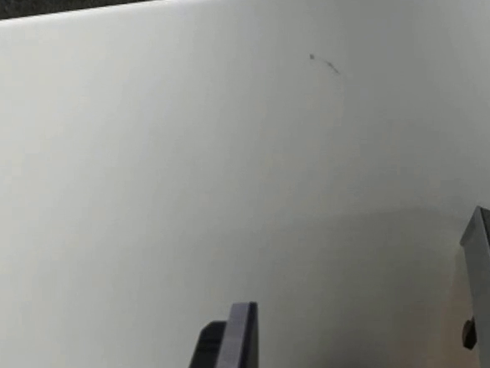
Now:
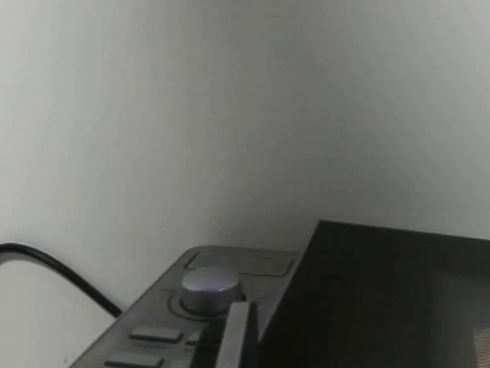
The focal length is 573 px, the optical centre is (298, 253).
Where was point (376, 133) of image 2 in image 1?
[468, 305]
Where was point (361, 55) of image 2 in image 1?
[452, 242]
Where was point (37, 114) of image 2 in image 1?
[153, 293]
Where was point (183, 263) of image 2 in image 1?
out of view
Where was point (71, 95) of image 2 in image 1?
[184, 278]
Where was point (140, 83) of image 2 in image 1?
[247, 267]
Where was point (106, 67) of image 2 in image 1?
[216, 255]
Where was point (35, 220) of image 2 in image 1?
out of view
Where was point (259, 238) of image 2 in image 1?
out of view
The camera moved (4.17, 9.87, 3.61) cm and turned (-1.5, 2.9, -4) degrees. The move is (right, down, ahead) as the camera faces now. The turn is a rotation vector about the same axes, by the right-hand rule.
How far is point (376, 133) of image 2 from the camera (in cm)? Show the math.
In image 1: (468, 305)
Lens distortion: small
Corrected for the turn = (468, 305) rotated by (1.5, -2.9, 4) degrees = (433, 300)
Shift in y = 300 - 133 = 167 px
Pixels from centre = 300 - 253 = 47 px
Depth = (focal length × move down - pixels from centre × move ahead) / shift = (573 × 9.87 - 47 × 3.61) / 167 = (5655.51 - 169.67) / 167 = 5485.84 / 167 = 32.8 cm
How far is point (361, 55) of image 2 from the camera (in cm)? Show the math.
In image 1: (452, 242)
Lens distortion: small
Corrected for the turn = (452, 242) rotated by (1.5, -2.9, 4) degrees = (422, 237)
Shift in y = 237 - 55 = 182 px
Pixels from centre = 237 - 253 = -16 px
Depth = (focal length × move down - pixels from centre × move ahead) / shift = (573 × 9.87 - (-16) × 3.61) / 182 = (5655.51 - (-57.76)) / 182 = 5713.27 / 182 = 31.4 cm
